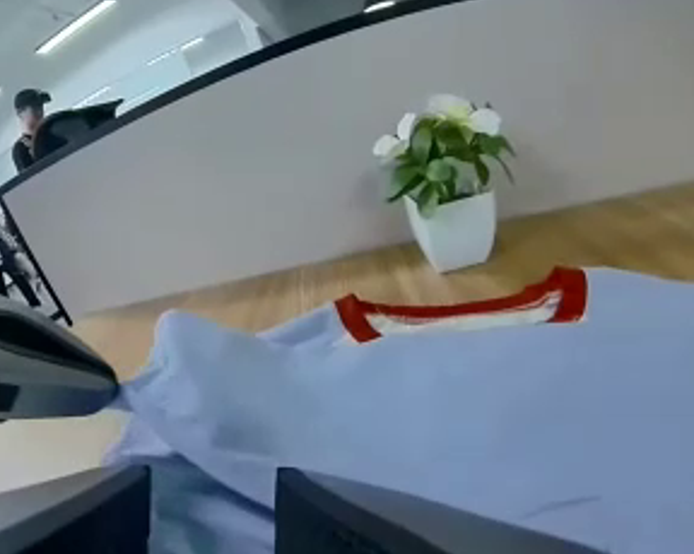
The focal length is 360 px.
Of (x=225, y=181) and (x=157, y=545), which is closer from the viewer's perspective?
(x=157, y=545)

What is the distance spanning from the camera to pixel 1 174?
161.89 inches

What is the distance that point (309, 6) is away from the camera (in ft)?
16.690

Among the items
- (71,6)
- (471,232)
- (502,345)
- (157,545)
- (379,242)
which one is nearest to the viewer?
(157,545)

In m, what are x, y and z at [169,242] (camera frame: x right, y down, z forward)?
(-0.222, -0.048, 0.425)

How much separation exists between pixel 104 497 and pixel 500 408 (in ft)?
0.620

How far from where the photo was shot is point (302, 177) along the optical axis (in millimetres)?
401

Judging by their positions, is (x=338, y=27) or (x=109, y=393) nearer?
(x=109, y=393)

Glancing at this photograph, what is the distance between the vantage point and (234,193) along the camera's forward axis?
40.5 centimetres

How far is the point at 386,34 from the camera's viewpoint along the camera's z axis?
0.344 m

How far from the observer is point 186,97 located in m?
0.353

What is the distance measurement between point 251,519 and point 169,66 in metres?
5.501

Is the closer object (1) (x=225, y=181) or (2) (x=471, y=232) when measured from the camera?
(2) (x=471, y=232)

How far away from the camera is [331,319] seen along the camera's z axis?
304 millimetres

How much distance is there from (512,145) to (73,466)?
50.6cm

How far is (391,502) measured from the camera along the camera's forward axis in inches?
2.94

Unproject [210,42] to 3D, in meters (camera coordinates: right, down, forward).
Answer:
(-1.574, -3.156, 4.138)

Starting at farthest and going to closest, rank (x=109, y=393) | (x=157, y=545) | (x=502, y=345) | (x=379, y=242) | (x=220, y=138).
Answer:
(x=379, y=242) > (x=220, y=138) > (x=502, y=345) > (x=109, y=393) > (x=157, y=545)

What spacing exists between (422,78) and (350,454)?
0.351 metres

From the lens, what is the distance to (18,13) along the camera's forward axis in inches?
108.35

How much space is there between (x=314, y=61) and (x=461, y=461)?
0.364 meters

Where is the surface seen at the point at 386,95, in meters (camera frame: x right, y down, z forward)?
(0.048, -0.184, 0.370)

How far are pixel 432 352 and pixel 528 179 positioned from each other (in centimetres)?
27.5
